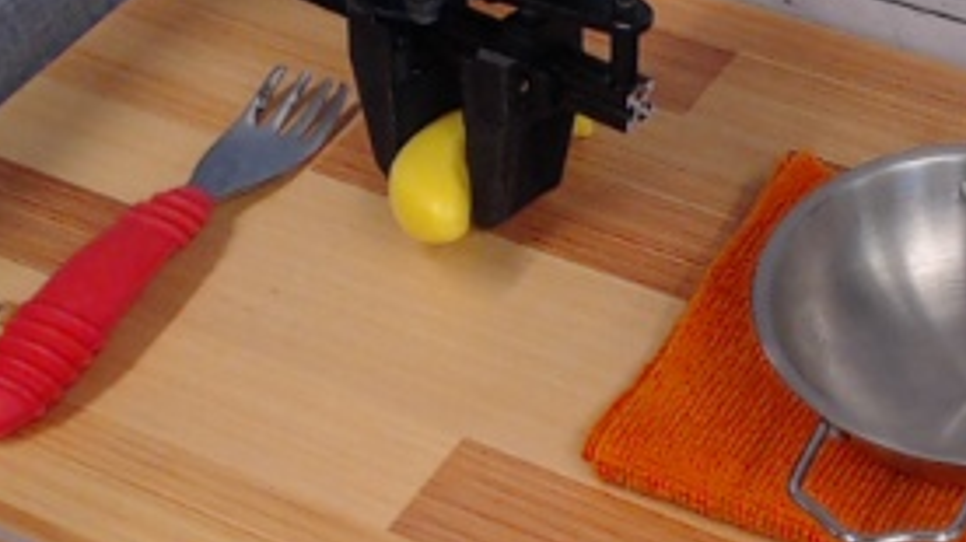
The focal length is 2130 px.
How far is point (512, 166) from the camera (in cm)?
50.4
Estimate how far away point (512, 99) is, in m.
0.489
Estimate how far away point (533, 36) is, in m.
0.488
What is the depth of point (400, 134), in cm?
52.7
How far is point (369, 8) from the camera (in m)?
0.502
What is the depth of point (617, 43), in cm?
47.8
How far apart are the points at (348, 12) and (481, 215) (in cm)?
5.8
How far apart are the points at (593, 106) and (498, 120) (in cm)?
2.3
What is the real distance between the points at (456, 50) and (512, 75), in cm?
2.7
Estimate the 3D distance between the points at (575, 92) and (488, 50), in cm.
2.3
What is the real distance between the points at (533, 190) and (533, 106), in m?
0.037
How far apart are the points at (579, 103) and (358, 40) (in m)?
0.059
